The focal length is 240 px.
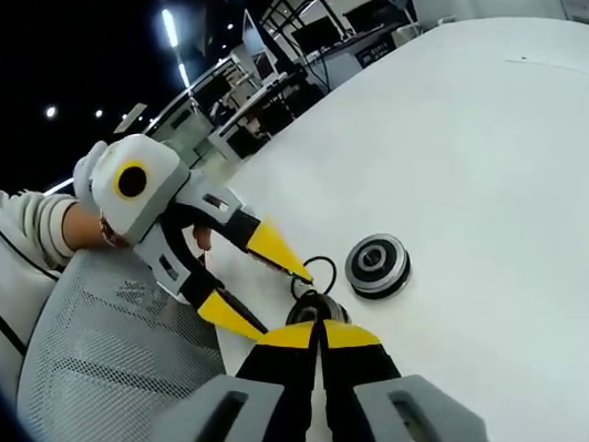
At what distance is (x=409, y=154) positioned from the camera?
0.704 feet

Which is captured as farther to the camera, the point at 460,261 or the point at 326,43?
the point at 326,43

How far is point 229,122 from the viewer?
0.632 m

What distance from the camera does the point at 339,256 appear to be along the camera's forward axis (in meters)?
0.188

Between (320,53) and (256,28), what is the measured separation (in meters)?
2.124

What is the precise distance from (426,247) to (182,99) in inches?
207.07

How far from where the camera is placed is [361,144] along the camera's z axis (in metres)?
0.287

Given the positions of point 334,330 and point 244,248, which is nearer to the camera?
point 334,330

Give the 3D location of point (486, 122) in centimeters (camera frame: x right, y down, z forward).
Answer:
(19.6, -10.0, 16.5)

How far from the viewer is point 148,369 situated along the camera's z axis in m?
0.156

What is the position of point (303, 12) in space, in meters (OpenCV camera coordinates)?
(0.080, -3.577, 2.866)

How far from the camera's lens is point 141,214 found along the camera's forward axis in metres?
0.151

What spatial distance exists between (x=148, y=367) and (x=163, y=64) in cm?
484.2

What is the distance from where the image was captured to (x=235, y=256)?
0.297 m

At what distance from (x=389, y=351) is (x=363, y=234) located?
99 millimetres

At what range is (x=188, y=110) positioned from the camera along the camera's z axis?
13.794 ft

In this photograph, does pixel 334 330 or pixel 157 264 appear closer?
pixel 334 330
